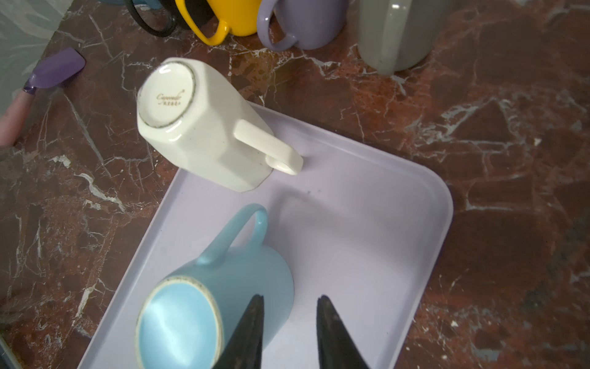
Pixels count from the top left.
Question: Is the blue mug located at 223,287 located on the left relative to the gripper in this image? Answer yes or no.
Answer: Yes.

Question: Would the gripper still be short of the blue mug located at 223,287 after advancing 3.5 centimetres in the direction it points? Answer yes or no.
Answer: No.

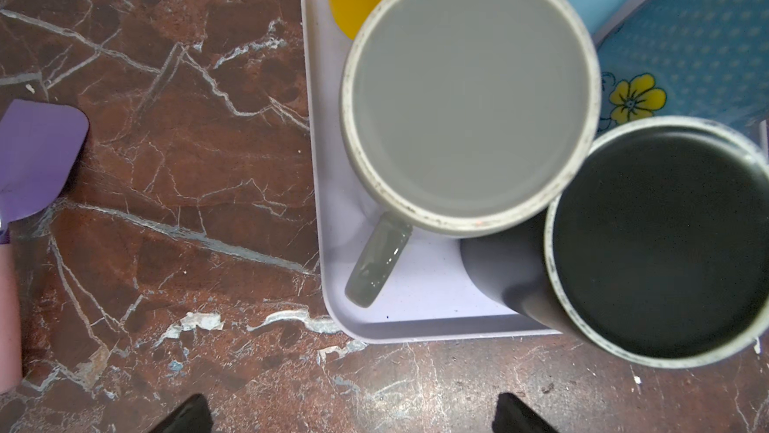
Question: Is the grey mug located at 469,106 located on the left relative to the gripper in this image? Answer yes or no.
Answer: No.

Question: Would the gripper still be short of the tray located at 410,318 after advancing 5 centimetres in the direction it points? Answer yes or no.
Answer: Yes.

